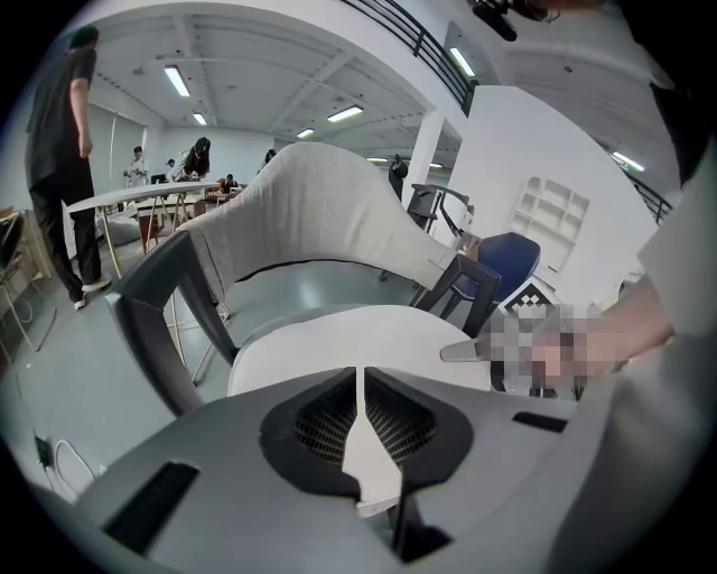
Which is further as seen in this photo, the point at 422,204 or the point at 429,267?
the point at 422,204

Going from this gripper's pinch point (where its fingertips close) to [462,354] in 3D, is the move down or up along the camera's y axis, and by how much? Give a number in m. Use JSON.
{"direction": "down", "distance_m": 0.059}

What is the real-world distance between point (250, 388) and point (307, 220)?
1.055 ft

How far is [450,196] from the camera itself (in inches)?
64.78

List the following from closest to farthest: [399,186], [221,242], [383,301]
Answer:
[221,242] → [383,301] → [399,186]

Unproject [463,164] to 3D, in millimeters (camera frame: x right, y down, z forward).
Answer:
(1851, -2150, 2349)

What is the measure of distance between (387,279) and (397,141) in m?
4.564

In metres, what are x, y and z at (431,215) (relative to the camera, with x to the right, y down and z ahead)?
(0.842, -0.802, 1.791)

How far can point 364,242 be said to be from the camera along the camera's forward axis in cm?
41.5

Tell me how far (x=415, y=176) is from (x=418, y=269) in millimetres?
2532

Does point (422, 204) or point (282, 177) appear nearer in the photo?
point (282, 177)

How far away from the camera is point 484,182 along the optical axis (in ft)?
7.055

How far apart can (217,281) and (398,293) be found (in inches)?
54.79

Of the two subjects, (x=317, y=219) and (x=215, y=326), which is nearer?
(x=215, y=326)

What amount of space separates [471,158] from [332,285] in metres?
3.214

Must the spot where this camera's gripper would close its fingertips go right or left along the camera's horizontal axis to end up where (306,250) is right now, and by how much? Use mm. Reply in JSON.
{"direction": "left", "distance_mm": 124}

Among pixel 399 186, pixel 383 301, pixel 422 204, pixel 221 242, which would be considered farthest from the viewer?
pixel 422 204

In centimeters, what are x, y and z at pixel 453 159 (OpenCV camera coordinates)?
(259.6, -346.4, 368.6)

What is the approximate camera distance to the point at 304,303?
3.543ft

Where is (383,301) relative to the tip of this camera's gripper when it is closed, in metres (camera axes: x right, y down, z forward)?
(0.186, 0.072, 1.203)

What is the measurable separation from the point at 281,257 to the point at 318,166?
21.0 centimetres

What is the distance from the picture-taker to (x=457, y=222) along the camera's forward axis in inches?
67.91

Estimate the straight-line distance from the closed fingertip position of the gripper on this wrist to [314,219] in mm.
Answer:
326

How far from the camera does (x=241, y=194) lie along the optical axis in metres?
0.209

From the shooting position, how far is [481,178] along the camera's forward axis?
2182 mm

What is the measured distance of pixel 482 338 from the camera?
0.679 feet

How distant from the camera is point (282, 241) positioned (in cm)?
30.8
